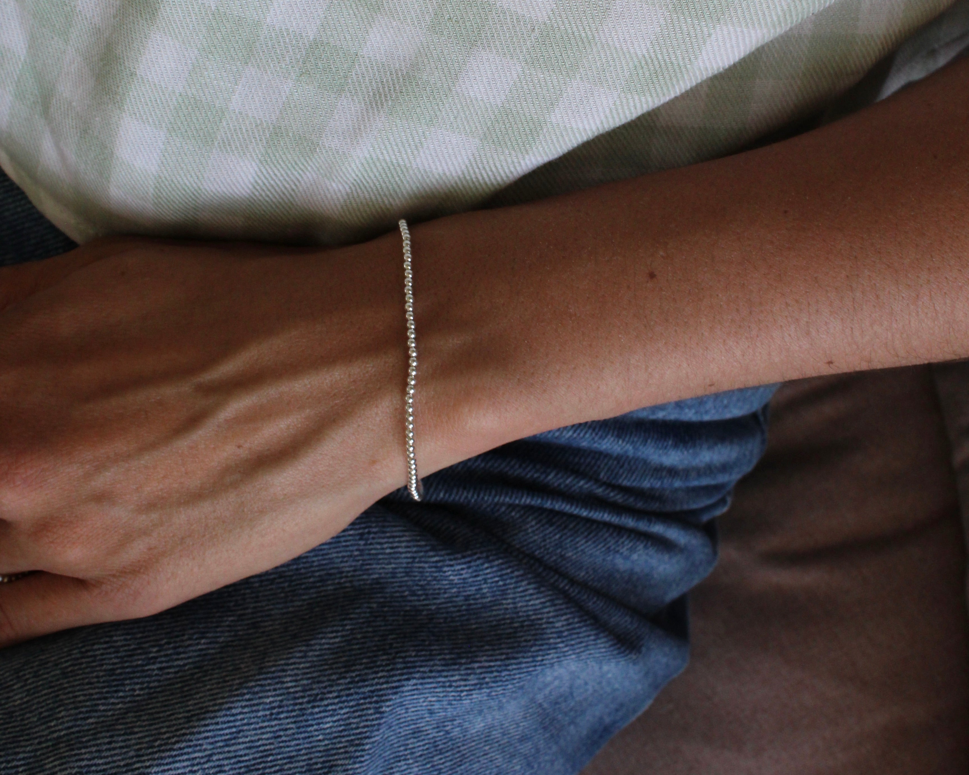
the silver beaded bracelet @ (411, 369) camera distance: 8.5 inches
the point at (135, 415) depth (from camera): 8.4 inches
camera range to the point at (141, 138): 8.4 inches
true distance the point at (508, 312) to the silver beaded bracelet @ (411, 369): 0.9 inches
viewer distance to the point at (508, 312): 8.5 inches
